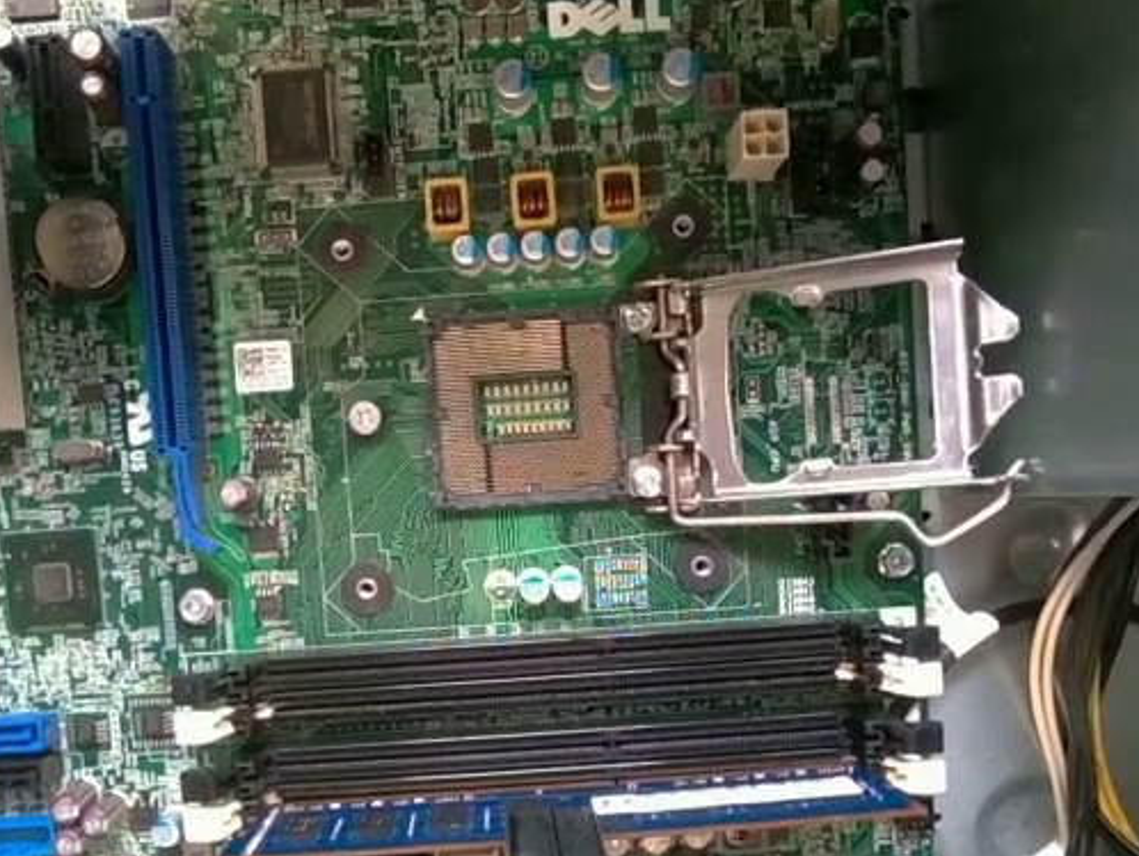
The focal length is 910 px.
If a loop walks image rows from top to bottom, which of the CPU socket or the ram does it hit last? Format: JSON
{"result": "the ram"}
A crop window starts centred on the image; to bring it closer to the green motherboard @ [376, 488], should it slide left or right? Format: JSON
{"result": "left"}
